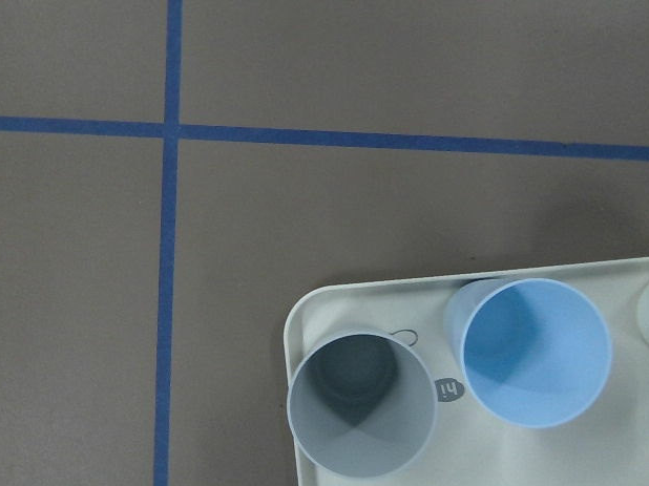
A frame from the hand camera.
Seen from the camera, the surface at column 361, row 134 lies at a depth of 32.6 centimetres.
Seen from the camera, the surface at column 532, row 453 lies at a depth of 32.7 centimetres.
Seen from the camera, the surface at column 312, row 99 lies at a depth of 32.5 centimetres.
Seen from the camera, the surface at column 13, row 127 lies at a depth of 32.6 centimetres.
